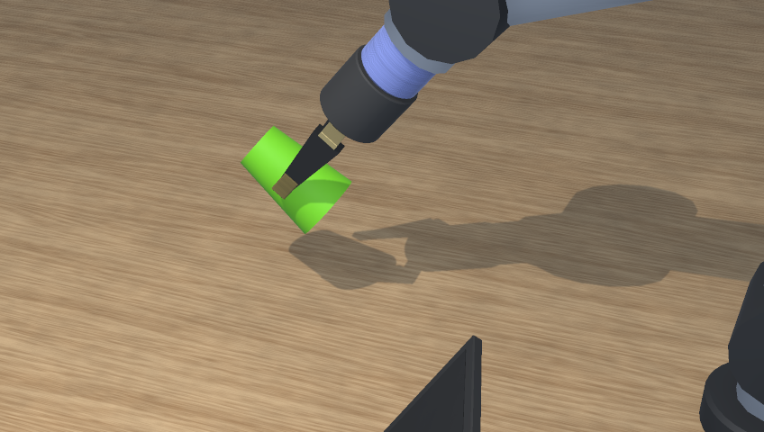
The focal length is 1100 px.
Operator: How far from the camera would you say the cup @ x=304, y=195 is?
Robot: 109cm
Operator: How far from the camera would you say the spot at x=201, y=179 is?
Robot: 140cm
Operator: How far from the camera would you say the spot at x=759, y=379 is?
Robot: 92cm
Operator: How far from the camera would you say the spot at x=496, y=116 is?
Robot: 158cm
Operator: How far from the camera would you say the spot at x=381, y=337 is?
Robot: 111cm
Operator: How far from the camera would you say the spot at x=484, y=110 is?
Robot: 160cm
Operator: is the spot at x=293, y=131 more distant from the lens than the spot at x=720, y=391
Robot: Yes
